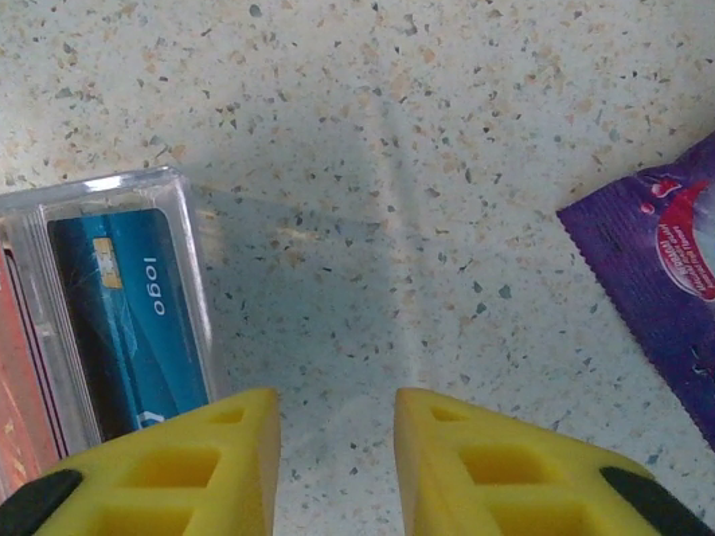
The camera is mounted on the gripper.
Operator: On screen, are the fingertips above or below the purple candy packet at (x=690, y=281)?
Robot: In the camera image, the fingertips are below the purple candy packet at (x=690, y=281).
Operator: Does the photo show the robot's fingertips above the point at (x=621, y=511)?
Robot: Yes.
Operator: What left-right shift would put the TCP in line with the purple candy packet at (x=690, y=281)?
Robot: Maybe 4.0in right.
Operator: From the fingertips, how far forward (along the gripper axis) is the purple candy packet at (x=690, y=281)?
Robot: That'd be 2.3in.
